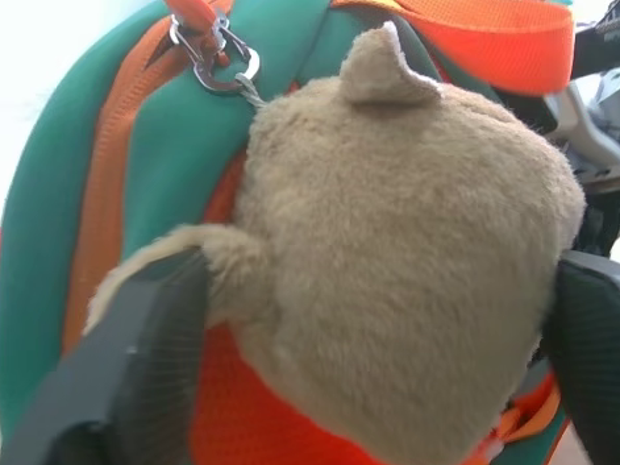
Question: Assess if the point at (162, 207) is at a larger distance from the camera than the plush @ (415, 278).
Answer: yes

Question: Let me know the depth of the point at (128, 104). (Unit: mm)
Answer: 119 mm

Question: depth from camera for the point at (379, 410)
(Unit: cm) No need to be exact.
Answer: 8 cm

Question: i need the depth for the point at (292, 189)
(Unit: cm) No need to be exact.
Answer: 10 cm

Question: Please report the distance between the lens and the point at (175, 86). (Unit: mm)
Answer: 114 mm

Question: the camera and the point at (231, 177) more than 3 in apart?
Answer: yes

